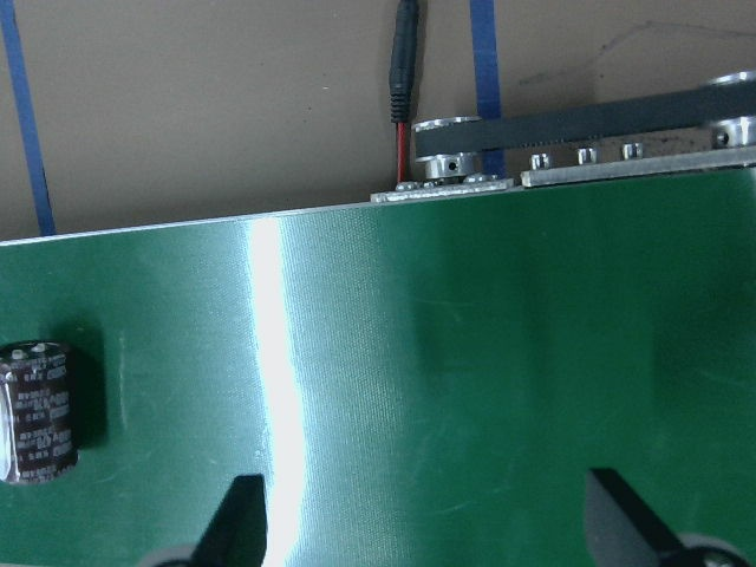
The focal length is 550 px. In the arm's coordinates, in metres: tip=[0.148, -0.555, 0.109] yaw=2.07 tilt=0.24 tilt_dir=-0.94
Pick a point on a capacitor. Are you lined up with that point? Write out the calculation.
Capacitor: pixel (38, 449)
Where the gripper would land: (440, 430)
Offset right in the picture ≈ -0.162 m
Offset up in the picture ≈ -0.015 m
Picture right, in the arm's axes = (cos(yaw), sin(yaw)) = (cos(2.07), sin(2.07)) = (-0.479, 0.878)
Picture up, in the arm's axes = (-sin(yaw), cos(yaw)) = (-0.878, -0.479)
Move = offset right · picture right + offset up · picture up = -0.162 · (-0.479, 0.878) + (-0.015) · (-0.878, -0.479) = (0.091, -0.135) m
New position = tip + move = (0.148, -0.555) + (0.091, -0.135) = (0.239, -0.690) m
Length of the move = √(0.091² + (-0.135)²) = 0.163 m
Lined up (within 0.02 m)? 0.163 ≥ 0.02, so no
